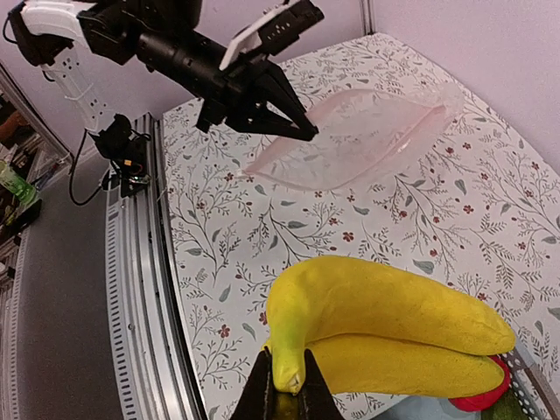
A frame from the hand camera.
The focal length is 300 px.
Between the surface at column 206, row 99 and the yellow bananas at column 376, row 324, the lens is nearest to the yellow bananas at column 376, row 324.
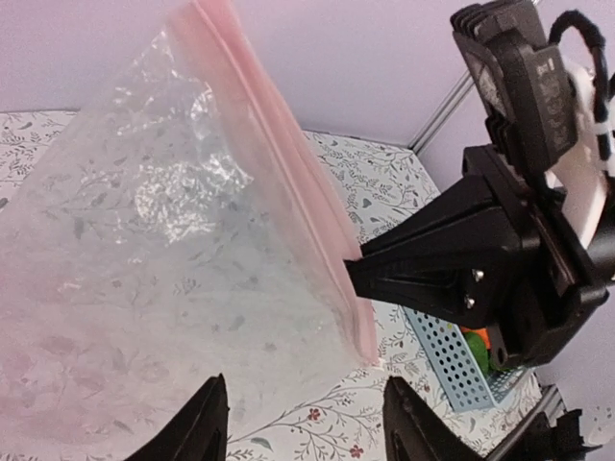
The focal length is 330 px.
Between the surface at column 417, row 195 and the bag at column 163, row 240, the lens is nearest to the bag at column 163, row 240.
